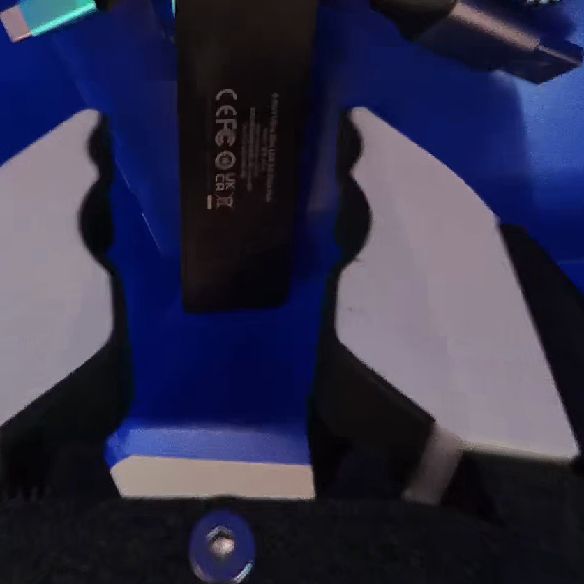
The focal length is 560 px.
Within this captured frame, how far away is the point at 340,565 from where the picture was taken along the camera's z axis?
0.183 ft

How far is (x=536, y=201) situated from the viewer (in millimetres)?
147

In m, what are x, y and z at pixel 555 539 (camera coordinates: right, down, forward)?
(0.024, 0.021, 0.063)

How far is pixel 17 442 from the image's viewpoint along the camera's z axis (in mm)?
66

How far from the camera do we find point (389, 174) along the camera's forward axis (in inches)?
4.00

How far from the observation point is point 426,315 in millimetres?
81

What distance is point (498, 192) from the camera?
14.8 cm

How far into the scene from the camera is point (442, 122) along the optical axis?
0.137 m

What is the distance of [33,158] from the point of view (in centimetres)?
9.7

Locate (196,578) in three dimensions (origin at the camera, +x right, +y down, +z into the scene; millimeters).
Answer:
(-9, 23, 54)

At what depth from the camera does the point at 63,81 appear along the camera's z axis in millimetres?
144

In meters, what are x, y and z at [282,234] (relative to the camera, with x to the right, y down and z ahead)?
(-0.004, -0.018, 0.155)
